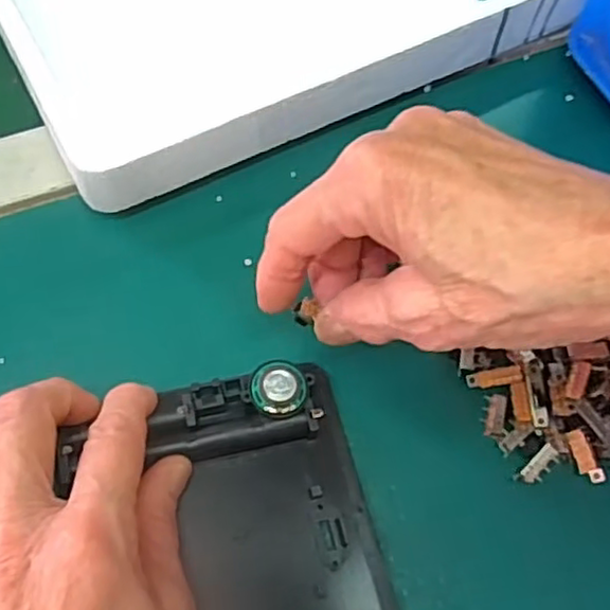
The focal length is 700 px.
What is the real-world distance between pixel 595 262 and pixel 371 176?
60 millimetres

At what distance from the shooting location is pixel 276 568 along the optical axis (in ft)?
0.837

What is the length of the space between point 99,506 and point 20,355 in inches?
4.04

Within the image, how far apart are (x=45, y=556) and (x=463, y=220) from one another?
0.491 ft

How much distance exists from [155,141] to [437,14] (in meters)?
0.152

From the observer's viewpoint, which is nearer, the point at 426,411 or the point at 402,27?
the point at 426,411

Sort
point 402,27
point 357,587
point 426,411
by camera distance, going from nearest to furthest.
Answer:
point 357,587 < point 426,411 < point 402,27

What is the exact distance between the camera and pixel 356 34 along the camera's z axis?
337mm

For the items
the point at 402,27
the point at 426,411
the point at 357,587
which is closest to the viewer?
the point at 357,587

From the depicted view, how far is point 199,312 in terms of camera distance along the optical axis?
291mm

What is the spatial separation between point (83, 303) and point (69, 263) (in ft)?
0.070

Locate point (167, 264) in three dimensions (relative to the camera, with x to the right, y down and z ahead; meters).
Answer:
(-0.060, -0.018, 0.299)

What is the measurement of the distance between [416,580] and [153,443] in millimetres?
106

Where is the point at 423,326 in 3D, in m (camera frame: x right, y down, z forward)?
(0.033, 0.006, 0.209)

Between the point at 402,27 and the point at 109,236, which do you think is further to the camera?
the point at 402,27

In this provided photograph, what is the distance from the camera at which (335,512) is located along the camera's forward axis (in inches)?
10.43

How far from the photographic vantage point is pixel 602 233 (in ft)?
0.591

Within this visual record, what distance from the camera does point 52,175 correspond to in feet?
1.044

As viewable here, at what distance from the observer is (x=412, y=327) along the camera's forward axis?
21.1cm

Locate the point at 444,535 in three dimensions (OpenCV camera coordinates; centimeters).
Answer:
(4.9, 8.4, 26.7)

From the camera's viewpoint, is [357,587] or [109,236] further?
[109,236]

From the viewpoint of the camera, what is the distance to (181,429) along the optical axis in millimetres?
260

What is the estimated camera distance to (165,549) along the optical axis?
233 mm
